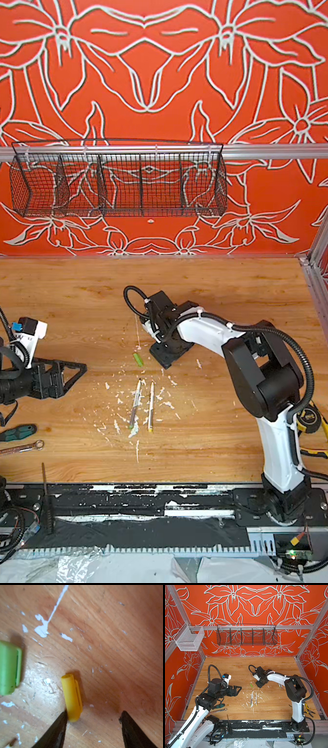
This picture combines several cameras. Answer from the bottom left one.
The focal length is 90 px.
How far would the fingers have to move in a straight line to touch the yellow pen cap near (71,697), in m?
0.031
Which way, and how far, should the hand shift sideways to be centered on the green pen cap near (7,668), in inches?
left 2.7
